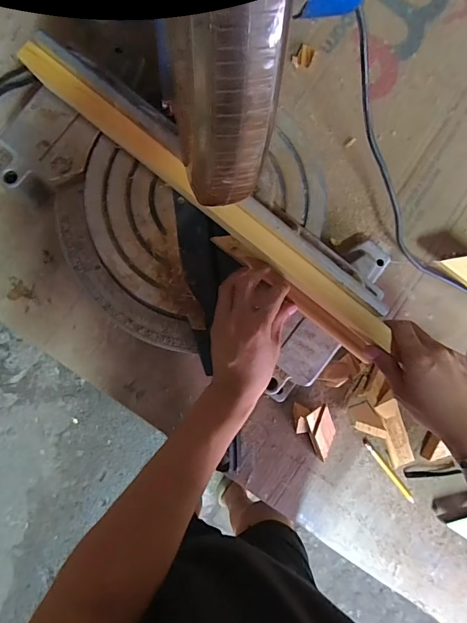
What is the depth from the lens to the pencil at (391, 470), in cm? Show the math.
Edge pixels: (363, 438), (414, 503)
Physical size across the line of sight ≈ 11.6 cm
Size in the image = √((414 − 363)² + (503 − 438)²) = 83 px
Focal length ≈ 380 px
Distance = focal length × physical size / size in the image = 380 × 11.6 / 83 = 53.1 cm
